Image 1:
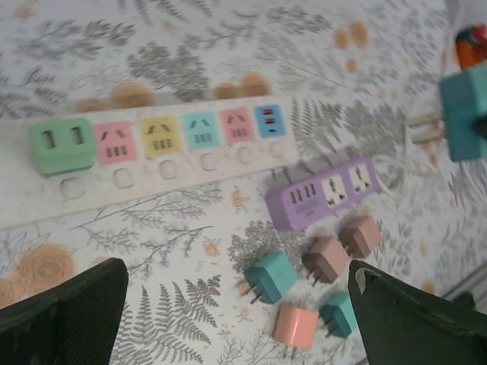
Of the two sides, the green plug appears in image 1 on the left.
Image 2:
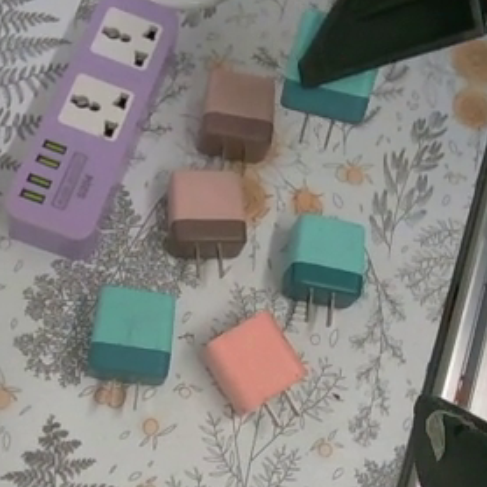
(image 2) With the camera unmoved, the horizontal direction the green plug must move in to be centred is right.
